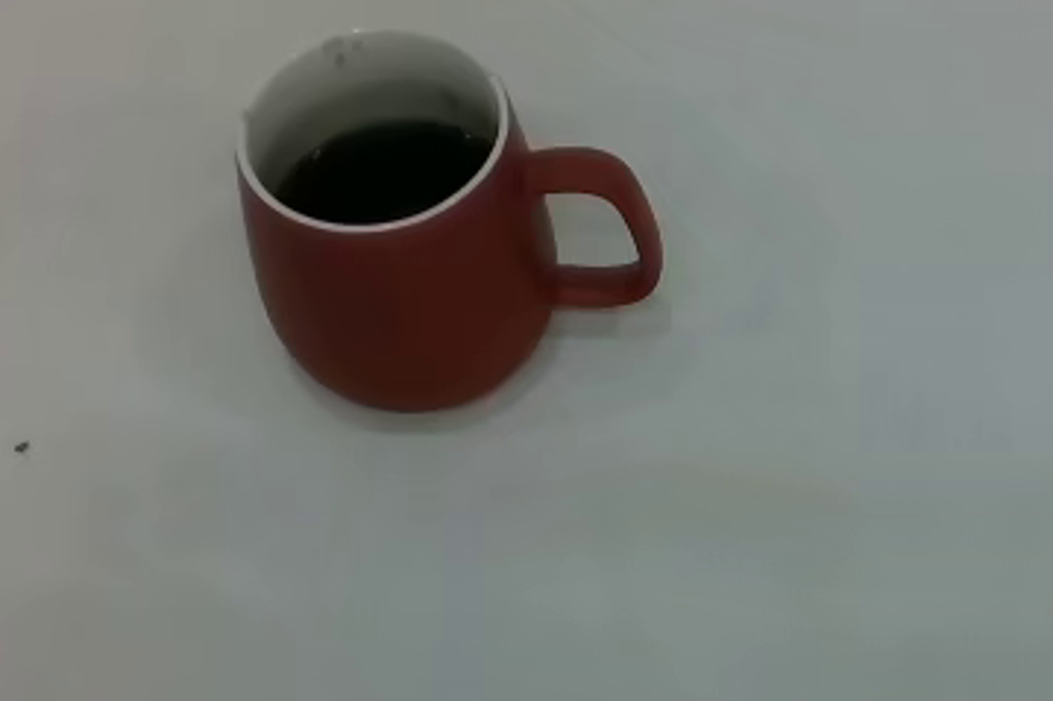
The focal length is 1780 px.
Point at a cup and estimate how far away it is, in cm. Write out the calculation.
Location: (400, 256)
Edge pixels: (325, 41), (520, 362)
Size in pixels = sqrt((520 - 325)**2 + (362 - 41)**2) = 376 px
True size ~ 11.6 cm
Depth = focal length * true size / size in pixels = 1780 * 11.6 / 376 = 54.9 cm
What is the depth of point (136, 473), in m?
0.568
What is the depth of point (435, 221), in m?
0.509
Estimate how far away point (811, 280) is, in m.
0.607
